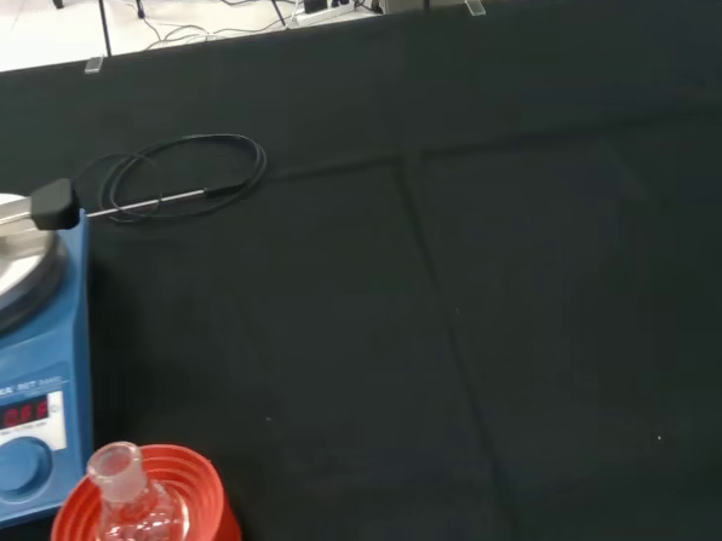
### Could you work out the distance between point (626, 201) and point (231, 167)? Answer in m.
approximately 0.380 m

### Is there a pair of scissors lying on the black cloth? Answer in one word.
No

### Give the depth of the flask at (129, 507) relative to the camera. Answer in m.
approximately 0.399 m

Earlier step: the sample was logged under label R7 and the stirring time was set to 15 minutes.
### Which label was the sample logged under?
R7

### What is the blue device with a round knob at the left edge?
It is a laboratory hotplate stirrer.

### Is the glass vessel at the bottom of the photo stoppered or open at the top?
Open at the top

### what is distance between the flask at (129, 507) and point (227, 78)
Answer in m.
approximately 0.611 m

